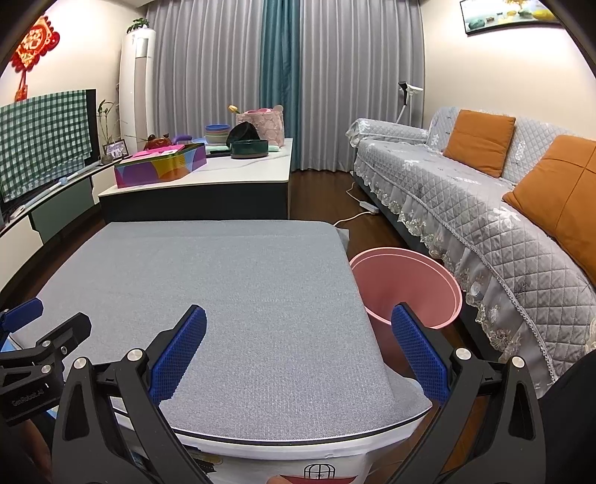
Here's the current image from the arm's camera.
How far are point (x=363, y=235) and point (x=341, y=434) from each other in cm? Number only.
105.0
How far are point (x=325, y=82) and point (x=449, y=123) from each other in cm? Number only.
124.0
How far are point (x=377, y=312) and point (x=428, y=222) from each other in cm? Number only.
41.3
What's the distance from my viewpoint to point (x=377, y=312) in cm? Number only.
57.8
Depth comparison between point (x=341, y=434) and point (x=327, y=168): which is farther?
point (x=327, y=168)
Estimate depth: point (x=325, y=82). Give it in cm. Number only.
183.4
